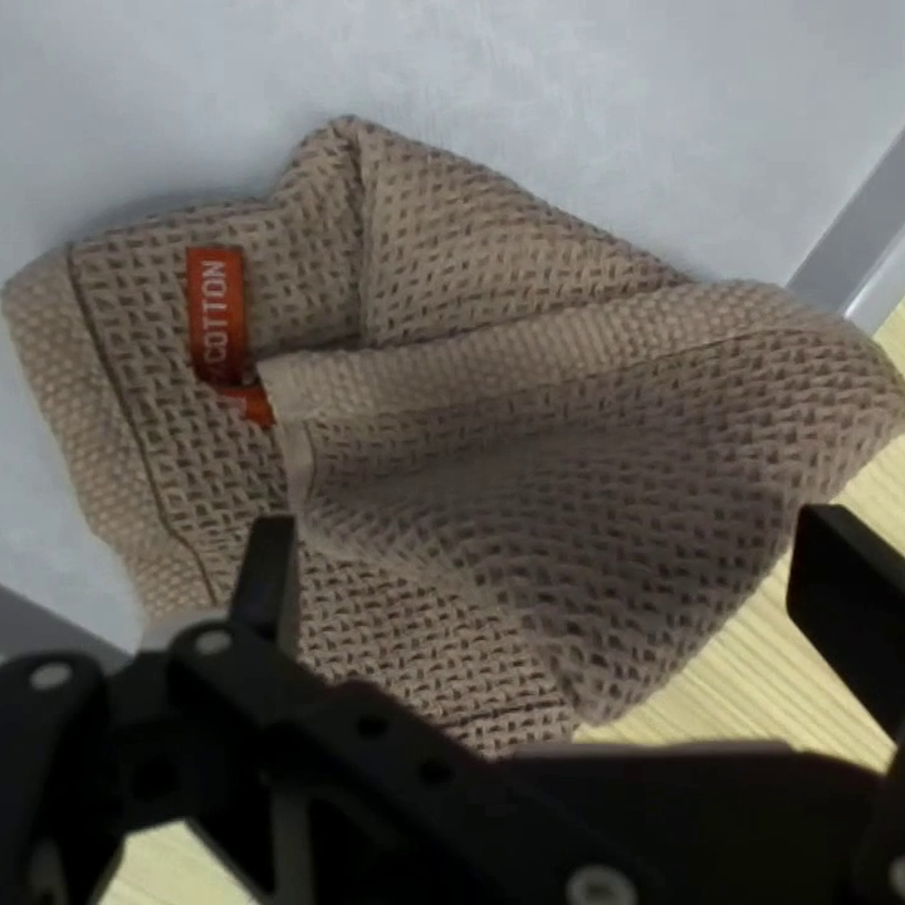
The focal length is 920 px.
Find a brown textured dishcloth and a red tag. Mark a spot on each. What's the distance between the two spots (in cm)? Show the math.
Brown textured dishcloth: pixel (568, 419), depth ≈ 19.6 cm
Red tag: pixel (216, 297), depth ≈ 19.8 cm
Difference across the image ≈ 8.0 cm
Depth difference = 19.8 - 19.6 = 0.2 cm
Straight-line distance = sqrt(difference across the image^2 + depth difference^2) = sqrt(8.0^2 + 0.2^2) = 8.0 cm
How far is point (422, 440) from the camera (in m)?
0.20
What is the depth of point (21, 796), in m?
0.09
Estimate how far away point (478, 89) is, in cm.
22.1
